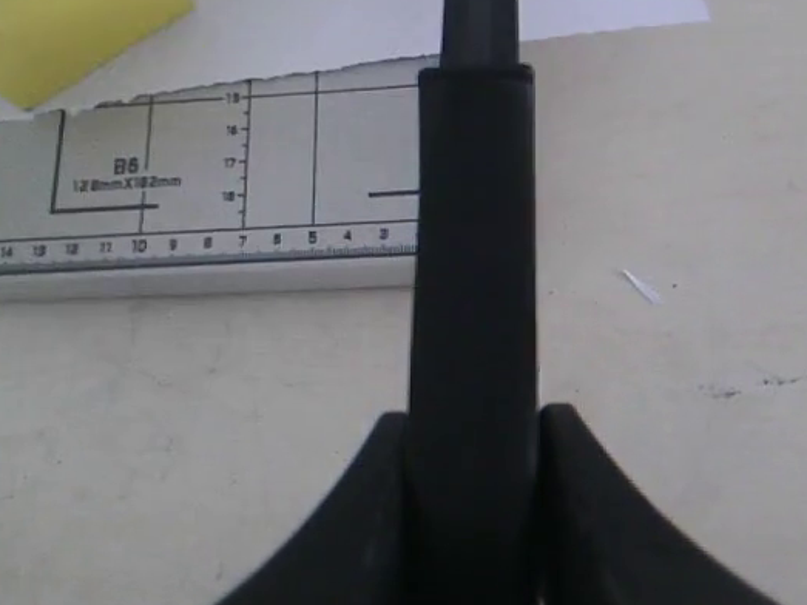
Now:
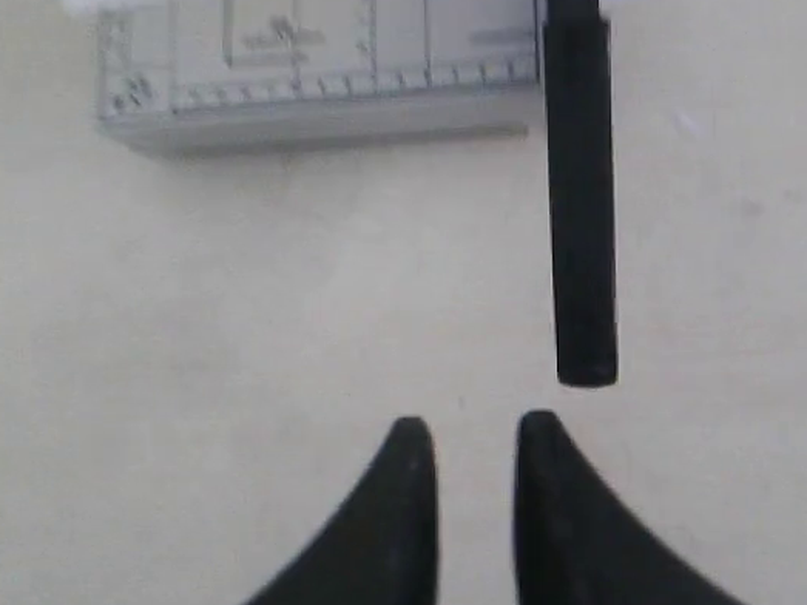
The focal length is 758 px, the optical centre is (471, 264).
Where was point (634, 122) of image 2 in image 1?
[578, 285]
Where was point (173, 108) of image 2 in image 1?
out of view
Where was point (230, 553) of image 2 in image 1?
out of view
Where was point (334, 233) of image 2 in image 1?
[200, 414]
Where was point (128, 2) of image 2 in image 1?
out of view
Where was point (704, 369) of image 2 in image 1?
hidden
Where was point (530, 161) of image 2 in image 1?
hidden
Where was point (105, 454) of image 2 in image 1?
out of view
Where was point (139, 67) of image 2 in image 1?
out of view
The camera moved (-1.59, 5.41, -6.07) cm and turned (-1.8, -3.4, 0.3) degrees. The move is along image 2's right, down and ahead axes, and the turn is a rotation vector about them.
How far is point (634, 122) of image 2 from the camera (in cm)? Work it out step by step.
In image 1: (578, 285)
Lens distortion: small
With the camera's turn undone = (578, 285) rotated by (1.8, 3.4, -0.3) degrees = (624, 261)
Shift in y = 261 - 122 = 139 px
Pixels from centre = 261 - 264 = -3 px
Depth = (focal length × move down - pixels from centre × move ahead) / shift = (758 × 5.41 - (-3) × (-6.07)) / 139 = (4100.78 - 18.21) / 139 = 4082.57 / 139 = 29.4 cm
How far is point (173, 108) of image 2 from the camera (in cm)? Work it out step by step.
In image 1: out of view, so can't triangulate
Depth by eye ≈ 29.3 cm
